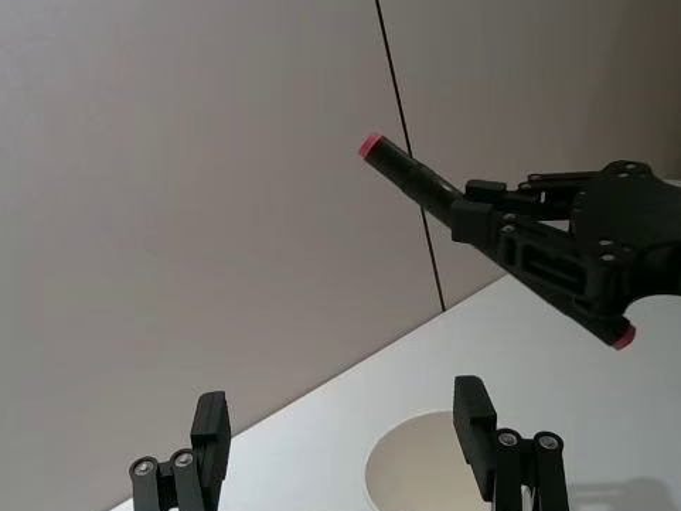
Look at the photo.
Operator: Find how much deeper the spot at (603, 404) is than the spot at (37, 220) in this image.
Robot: It's 6.3 cm deeper.
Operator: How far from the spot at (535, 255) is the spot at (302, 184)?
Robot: Best guess: 32.2 cm.
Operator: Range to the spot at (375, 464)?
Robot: 31.8 cm from the camera.
